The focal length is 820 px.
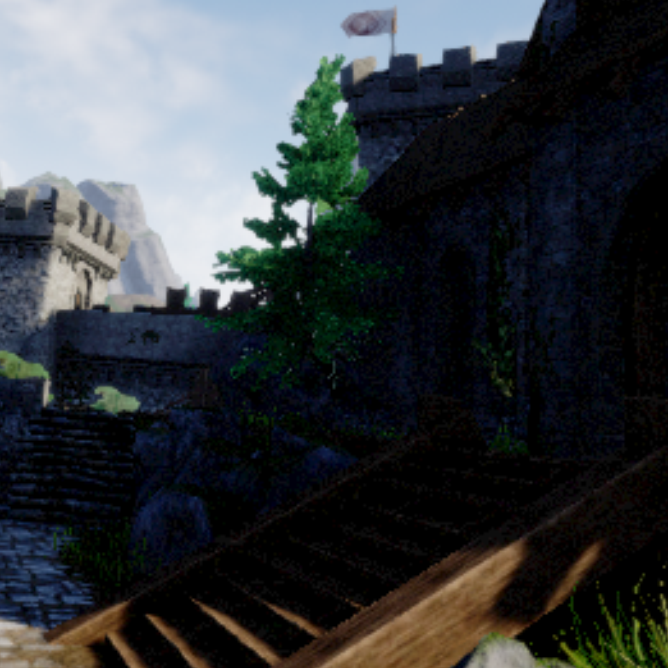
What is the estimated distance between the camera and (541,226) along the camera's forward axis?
40.9 feet

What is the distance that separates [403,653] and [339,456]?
4232mm

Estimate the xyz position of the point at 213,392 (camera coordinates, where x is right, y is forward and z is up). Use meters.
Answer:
(-6.02, 40.38, -2.69)

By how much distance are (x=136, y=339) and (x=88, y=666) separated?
39.1 m

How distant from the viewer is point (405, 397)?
2078cm

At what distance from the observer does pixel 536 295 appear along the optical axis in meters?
12.4

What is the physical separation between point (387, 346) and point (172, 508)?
1252 centimetres

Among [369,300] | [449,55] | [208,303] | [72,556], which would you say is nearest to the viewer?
[72,556]

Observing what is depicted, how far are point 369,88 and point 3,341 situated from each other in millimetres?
24639

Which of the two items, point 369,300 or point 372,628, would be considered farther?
point 369,300

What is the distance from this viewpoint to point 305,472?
9.78 metres

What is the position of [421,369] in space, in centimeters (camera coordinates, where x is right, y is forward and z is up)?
(195, 2068, -72)

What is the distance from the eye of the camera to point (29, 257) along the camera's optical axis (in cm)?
4535

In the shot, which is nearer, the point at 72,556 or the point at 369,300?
the point at 72,556

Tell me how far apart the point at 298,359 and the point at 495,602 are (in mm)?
13430

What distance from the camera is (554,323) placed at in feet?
39.6

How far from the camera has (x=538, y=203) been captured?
41.2ft

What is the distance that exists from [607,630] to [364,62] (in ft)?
125

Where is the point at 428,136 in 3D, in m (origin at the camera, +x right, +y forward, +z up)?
(2.63, 23.74, 5.77)

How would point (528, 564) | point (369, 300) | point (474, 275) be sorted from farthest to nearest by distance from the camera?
point (369, 300), point (474, 275), point (528, 564)

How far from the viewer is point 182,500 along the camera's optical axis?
10109 mm

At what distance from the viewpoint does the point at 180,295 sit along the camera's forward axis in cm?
4592

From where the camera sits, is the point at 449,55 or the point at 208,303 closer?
the point at 449,55
